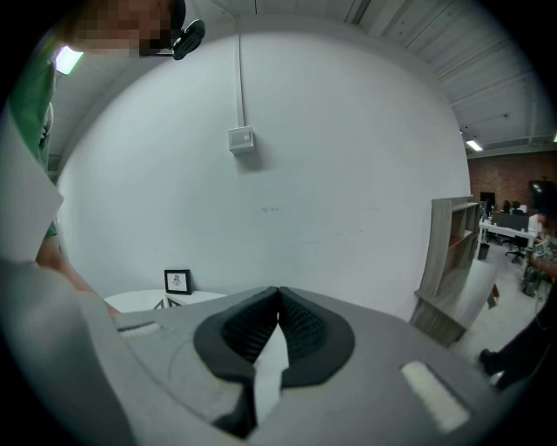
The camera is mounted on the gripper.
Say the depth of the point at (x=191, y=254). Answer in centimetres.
49.9 centimetres

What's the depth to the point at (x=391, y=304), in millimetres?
593 millimetres

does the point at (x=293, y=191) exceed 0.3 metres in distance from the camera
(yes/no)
yes

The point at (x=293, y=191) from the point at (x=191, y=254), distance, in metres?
0.508 metres

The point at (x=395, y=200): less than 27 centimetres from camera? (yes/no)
no

